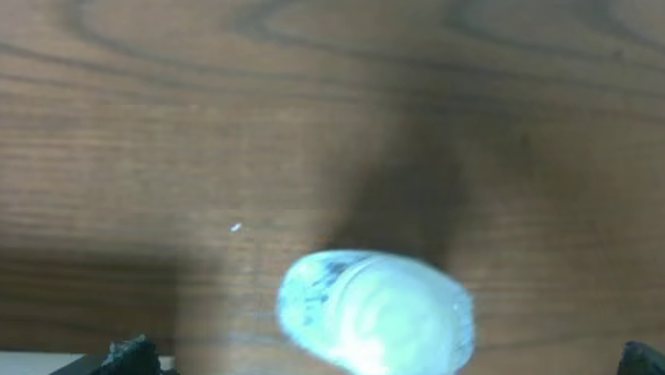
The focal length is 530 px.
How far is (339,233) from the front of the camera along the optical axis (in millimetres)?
313

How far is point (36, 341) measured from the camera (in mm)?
305

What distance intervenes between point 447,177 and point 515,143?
0.048m

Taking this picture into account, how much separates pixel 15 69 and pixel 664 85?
1.330ft

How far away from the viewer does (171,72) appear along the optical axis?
1.094ft

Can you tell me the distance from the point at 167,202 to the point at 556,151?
0.236 metres

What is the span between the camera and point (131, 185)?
321 millimetres

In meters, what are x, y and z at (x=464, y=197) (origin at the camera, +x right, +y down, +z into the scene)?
(0.080, 0.006, 0.316)

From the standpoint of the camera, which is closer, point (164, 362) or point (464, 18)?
point (164, 362)

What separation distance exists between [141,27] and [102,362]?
294 millimetres

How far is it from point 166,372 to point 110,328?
0.041 metres

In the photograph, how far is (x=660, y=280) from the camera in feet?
0.997

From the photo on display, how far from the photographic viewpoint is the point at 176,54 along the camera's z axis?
336 mm

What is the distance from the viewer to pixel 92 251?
0.314 m

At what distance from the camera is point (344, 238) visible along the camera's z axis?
31.3 cm

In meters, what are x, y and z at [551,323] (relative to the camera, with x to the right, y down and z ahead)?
(0.129, 0.080, 0.301)

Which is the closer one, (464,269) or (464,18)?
(464,269)

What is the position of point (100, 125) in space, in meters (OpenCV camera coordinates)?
(-0.136, -0.037, 0.328)

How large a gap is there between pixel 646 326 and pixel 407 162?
17.3 centimetres

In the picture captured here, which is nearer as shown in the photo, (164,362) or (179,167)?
(164,362)

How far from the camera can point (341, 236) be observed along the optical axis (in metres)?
0.313
